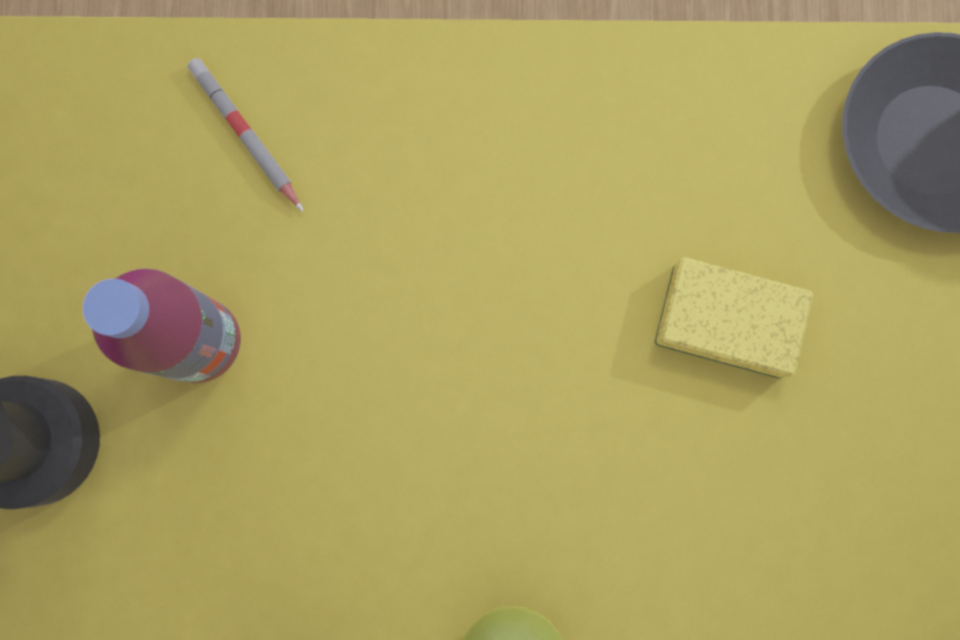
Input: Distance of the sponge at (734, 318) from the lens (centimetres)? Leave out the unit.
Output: 57.8
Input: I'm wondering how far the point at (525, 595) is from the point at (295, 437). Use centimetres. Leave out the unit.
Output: 18.6
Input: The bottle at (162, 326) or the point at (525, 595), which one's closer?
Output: bottle at (162, 326)
